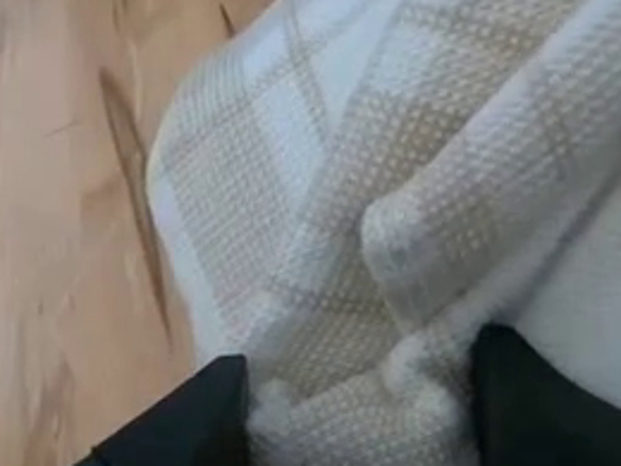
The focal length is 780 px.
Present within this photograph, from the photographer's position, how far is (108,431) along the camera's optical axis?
0.157 m

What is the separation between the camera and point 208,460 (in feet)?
0.253

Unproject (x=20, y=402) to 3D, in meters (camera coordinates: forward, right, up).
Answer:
(0.174, -0.066, -0.039)

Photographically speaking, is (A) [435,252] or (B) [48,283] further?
(B) [48,283]

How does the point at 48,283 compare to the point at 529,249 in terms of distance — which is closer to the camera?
the point at 529,249

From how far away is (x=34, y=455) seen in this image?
16.5cm

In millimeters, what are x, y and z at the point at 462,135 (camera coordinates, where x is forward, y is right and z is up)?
(99, 19, 12)

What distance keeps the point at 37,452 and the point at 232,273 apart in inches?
2.84

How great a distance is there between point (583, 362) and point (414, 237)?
0.090 feet

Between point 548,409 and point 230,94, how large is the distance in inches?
3.40

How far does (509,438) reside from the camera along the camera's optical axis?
0.091 metres

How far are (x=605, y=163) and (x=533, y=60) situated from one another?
1.5 cm

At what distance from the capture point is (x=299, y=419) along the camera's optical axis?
0.101 m

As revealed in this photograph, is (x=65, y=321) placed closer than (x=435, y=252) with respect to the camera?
No

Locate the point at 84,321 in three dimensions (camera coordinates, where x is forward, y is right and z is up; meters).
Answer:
(0.172, -0.051, -0.020)

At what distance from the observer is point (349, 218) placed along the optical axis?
105 millimetres

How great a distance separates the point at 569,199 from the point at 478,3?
1.10 inches

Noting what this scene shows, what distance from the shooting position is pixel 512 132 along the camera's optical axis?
0.096 metres

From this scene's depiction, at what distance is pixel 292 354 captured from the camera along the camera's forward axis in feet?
0.348

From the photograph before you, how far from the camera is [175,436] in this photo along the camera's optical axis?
78 mm

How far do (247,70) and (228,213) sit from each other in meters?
0.029
